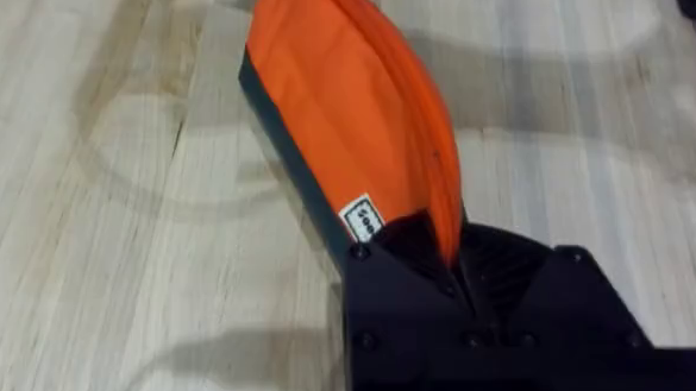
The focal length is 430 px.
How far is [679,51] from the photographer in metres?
0.347

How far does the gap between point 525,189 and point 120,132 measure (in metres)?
0.279

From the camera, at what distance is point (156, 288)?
25.7cm

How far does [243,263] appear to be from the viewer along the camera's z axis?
0.869 feet

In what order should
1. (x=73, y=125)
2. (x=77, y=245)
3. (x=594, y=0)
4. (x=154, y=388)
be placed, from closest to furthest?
(x=154, y=388), (x=77, y=245), (x=73, y=125), (x=594, y=0)

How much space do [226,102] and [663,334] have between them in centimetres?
31.5

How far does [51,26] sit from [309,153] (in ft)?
0.857

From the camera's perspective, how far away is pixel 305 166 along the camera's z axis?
0.225m

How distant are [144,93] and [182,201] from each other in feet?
0.303

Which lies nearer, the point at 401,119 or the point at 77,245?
the point at 401,119

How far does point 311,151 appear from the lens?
0.715ft

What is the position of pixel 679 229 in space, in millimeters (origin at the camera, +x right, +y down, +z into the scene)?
(216, 22, 288)

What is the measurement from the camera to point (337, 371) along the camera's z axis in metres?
0.244

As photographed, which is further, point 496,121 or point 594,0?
point 594,0

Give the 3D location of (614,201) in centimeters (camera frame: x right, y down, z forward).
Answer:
(17.8, 0.4, 29.4)

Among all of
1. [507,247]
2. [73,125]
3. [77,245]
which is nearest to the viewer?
[507,247]

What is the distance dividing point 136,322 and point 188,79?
17.3 centimetres

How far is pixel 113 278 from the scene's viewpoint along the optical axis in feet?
0.845

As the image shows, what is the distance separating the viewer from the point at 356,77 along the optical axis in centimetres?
20.1

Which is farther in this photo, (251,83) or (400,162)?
(251,83)

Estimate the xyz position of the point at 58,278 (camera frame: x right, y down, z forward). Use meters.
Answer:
(-0.174, 0.050, 0.256)

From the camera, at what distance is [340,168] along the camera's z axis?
21.1 cm

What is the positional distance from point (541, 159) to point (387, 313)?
0.219m
